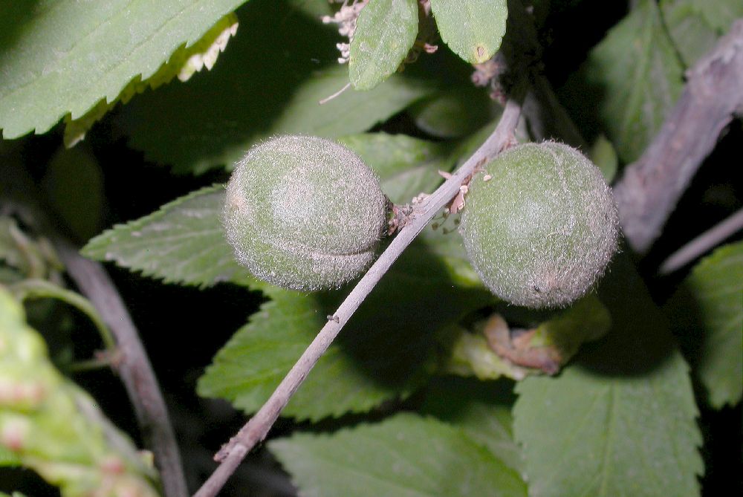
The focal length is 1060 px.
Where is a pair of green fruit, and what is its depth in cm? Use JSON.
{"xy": [348, 213], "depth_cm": 8.6}
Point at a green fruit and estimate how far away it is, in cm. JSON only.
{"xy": [304, 213], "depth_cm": 8.5}
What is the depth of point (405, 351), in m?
0.125
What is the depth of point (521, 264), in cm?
8.8
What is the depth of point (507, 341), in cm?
12.4
